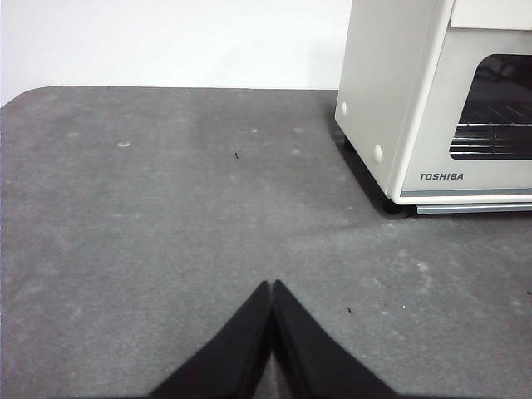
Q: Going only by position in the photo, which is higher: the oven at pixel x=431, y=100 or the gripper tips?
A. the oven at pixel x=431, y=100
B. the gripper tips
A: A
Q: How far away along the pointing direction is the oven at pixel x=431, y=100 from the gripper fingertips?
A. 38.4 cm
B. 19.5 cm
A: B
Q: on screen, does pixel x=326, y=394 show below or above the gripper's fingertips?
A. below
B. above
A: A
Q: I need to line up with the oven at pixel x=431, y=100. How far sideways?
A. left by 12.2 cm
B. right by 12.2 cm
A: B
